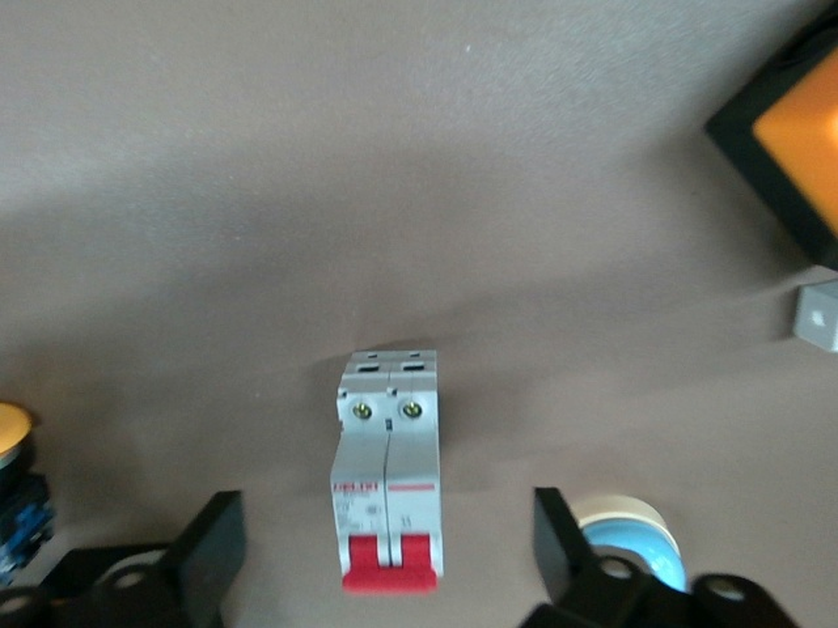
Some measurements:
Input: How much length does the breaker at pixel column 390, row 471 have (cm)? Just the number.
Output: 9.3
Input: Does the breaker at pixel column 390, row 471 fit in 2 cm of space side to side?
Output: no
